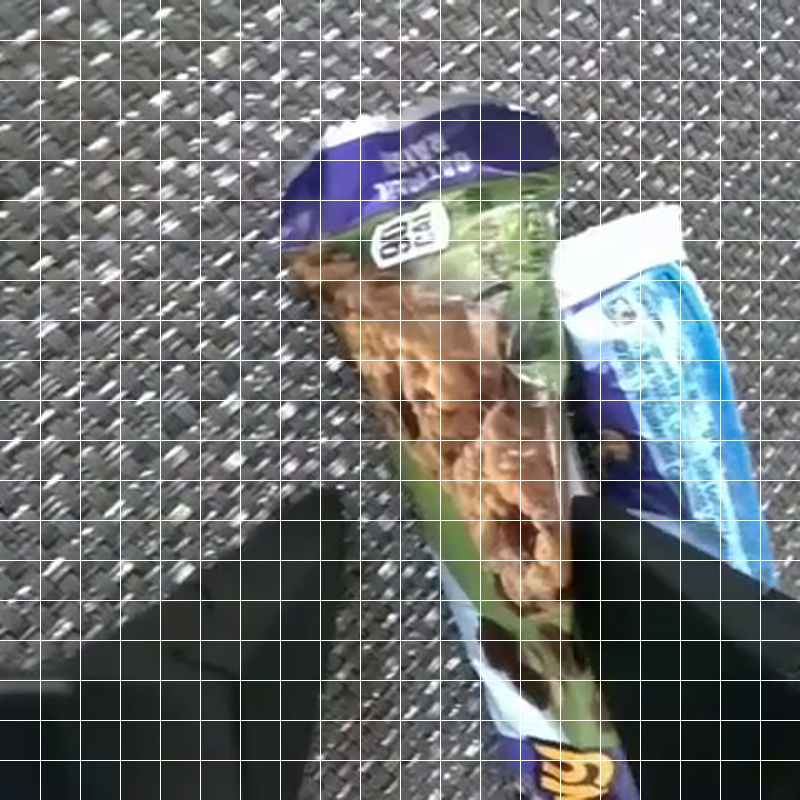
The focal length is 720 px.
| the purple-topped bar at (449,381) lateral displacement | left 4mm |
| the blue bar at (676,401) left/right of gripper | right |
